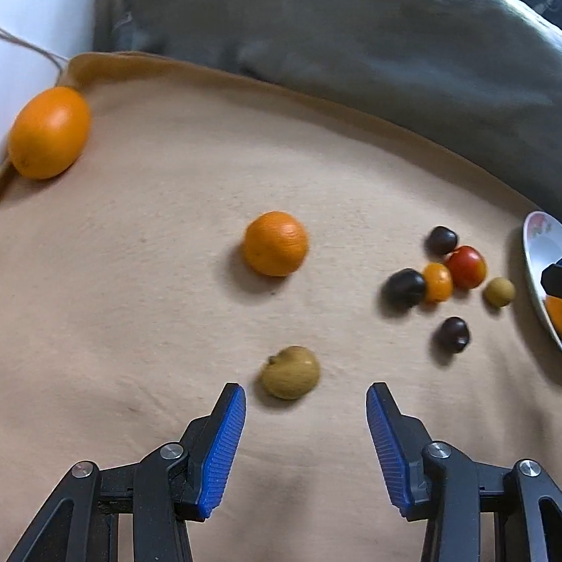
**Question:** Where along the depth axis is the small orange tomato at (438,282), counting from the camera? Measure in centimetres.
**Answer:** 19.7 cm

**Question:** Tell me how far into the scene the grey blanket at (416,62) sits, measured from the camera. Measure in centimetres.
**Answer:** 18.1 cm

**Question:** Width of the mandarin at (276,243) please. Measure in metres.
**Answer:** 0.035 m

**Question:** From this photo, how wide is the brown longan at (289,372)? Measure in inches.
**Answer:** 1.2 in

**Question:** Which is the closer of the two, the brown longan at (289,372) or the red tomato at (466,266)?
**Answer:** the brown longan

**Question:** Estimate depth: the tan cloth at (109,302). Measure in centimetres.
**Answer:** 14.6 cm

